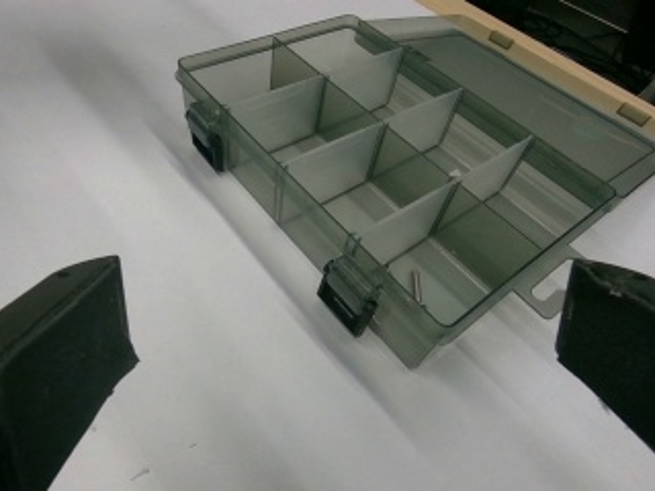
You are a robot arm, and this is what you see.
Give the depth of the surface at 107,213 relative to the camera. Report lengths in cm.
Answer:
Roughly 21.6 cm
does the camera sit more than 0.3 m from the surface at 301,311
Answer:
No
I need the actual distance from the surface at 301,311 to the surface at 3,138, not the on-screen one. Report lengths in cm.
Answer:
Roughly 19.5 cm
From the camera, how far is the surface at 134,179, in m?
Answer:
Roughly 0.233 m
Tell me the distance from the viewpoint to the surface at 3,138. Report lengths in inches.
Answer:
Roughly 9.3 in
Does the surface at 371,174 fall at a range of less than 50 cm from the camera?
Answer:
Yes
